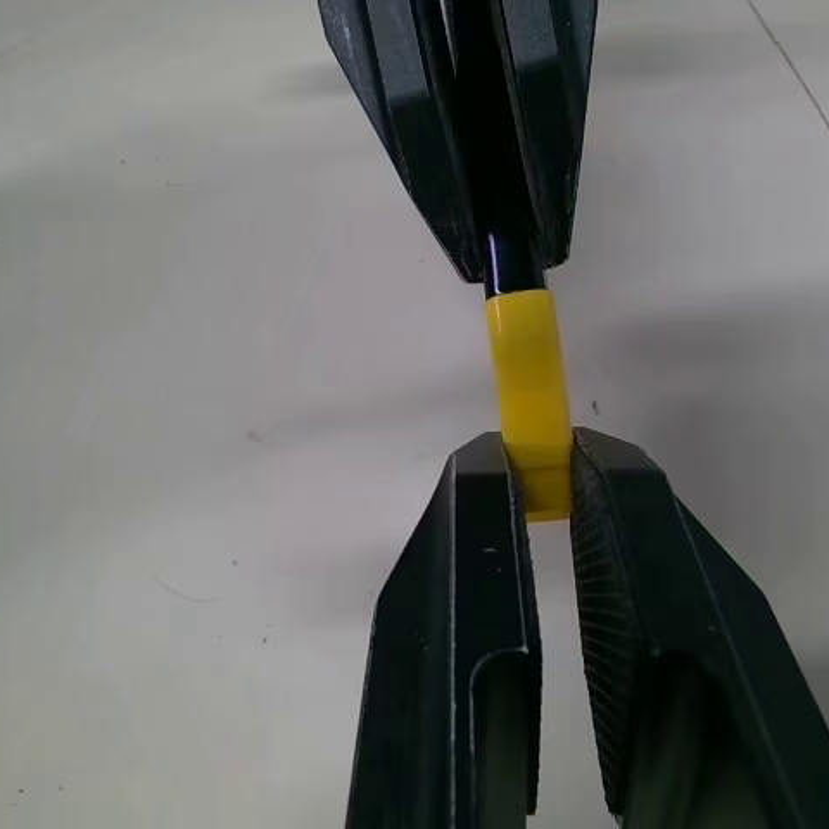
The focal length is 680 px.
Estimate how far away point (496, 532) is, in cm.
7.1
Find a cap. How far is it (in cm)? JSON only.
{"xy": [522, 389], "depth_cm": 9.2}
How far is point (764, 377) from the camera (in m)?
0.18
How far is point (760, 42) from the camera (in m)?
0.24
